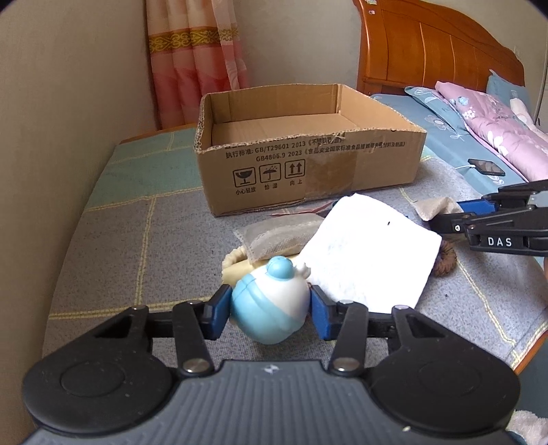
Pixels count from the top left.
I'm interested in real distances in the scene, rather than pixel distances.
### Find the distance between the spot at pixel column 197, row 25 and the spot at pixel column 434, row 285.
Best guess: 86.0 cm.

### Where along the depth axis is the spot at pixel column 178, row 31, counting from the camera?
56.7 cm.

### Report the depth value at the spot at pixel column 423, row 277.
Estimated at 16.3 cm.

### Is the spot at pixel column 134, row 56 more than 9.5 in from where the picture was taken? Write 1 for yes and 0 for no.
1

